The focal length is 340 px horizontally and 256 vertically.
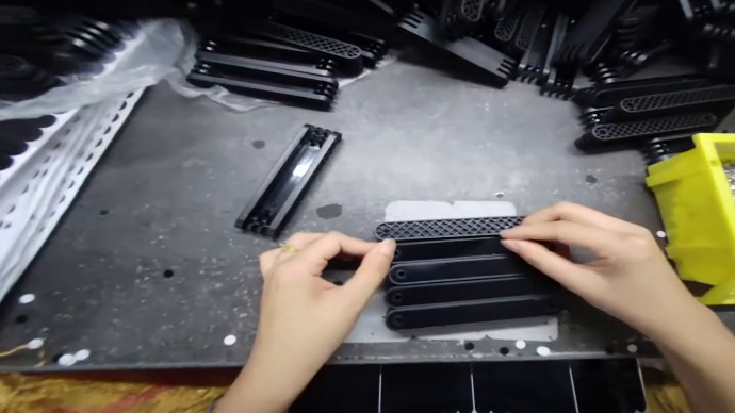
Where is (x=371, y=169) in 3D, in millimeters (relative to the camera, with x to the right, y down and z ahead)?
(5, -47, 321)

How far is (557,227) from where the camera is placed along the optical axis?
213 mm

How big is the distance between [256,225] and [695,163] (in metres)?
0.367

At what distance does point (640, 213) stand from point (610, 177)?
0.174 feet

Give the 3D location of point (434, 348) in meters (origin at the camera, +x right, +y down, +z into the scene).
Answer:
(0.056, 0.151, 0.279)

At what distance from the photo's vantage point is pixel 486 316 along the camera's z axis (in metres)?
0.254

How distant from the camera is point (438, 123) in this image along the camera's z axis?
12.91 inches

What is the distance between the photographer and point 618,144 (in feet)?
0.994

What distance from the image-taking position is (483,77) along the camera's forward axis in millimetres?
339

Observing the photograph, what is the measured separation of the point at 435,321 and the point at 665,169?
10.86 inches

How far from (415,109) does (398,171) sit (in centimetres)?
9.1

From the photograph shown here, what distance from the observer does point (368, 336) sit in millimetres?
285

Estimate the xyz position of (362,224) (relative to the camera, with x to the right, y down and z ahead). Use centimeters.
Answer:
(-0.3, 2.1, 30.7)

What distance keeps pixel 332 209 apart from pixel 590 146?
272mm

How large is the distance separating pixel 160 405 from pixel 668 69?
691 millimetres

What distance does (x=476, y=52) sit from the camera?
314 mm

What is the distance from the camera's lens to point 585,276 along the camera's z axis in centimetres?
20.6

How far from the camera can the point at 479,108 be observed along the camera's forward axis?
0.330m
